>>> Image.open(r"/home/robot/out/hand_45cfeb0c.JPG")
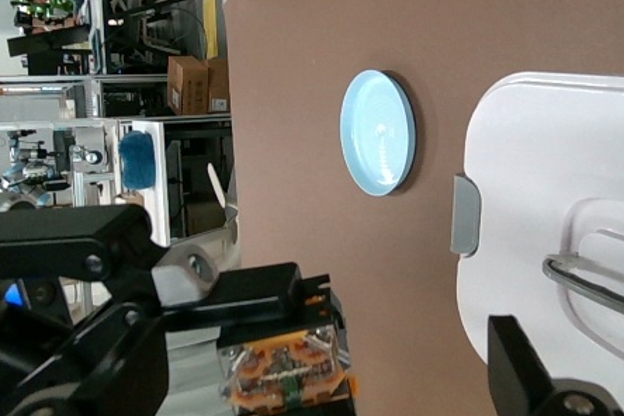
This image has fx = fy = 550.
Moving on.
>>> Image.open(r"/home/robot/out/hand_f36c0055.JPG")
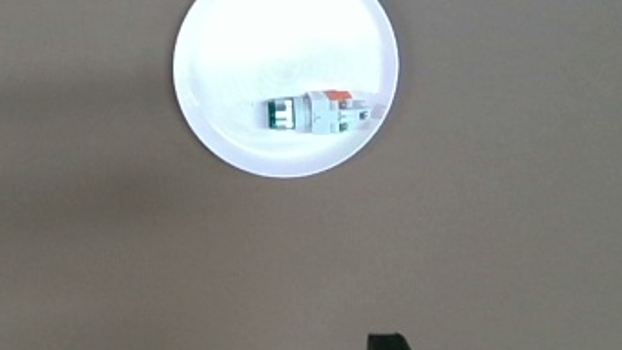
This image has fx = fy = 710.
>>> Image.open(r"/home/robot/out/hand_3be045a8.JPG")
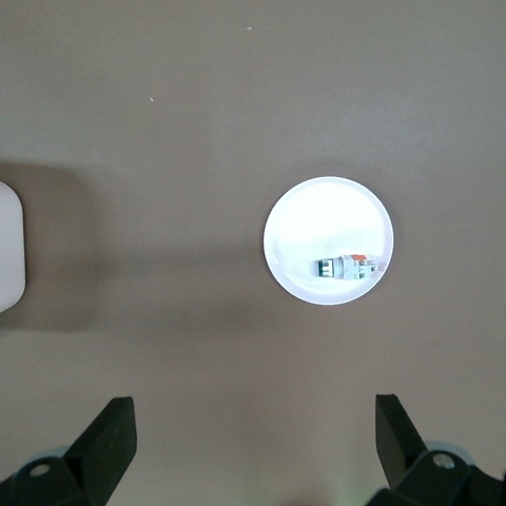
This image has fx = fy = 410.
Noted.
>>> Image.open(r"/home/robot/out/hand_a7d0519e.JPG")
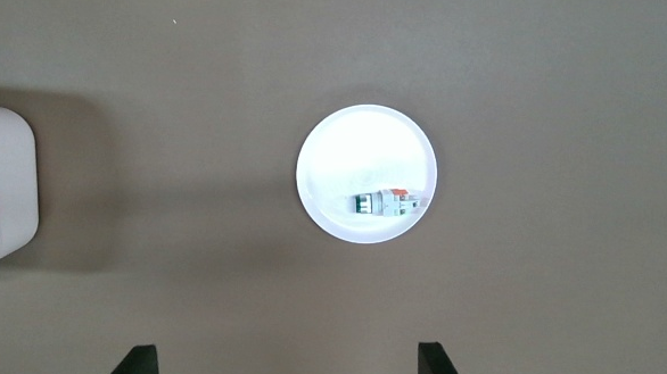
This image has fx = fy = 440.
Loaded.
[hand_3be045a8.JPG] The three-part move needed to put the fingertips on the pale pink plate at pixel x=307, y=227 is 0.050 m right, 0.049 m up and 0.436 m forward.
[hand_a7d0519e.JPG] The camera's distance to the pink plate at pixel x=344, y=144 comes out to 0.585 m.
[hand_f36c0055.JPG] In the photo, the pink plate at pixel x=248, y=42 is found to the right of the gripper.
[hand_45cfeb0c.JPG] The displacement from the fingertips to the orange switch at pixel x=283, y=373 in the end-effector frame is 0.013 m left, 0.011 m down and 0.006 m back.
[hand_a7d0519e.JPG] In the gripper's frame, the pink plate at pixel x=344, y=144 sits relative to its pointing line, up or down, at 0.072 m up.
